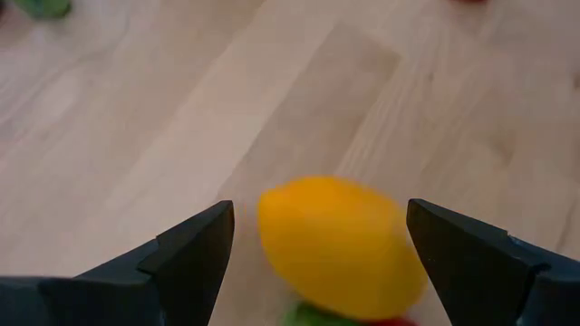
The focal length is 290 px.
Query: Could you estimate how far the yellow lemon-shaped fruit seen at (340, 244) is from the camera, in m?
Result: 0.111 m
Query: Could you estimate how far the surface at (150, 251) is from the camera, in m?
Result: 0.066 m
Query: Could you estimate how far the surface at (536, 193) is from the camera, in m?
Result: 0.185 m
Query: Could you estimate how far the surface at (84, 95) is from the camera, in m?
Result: 0.162 m
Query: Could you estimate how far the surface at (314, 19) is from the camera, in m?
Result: 0.193 m
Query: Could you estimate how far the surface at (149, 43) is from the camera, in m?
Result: 0.174 m
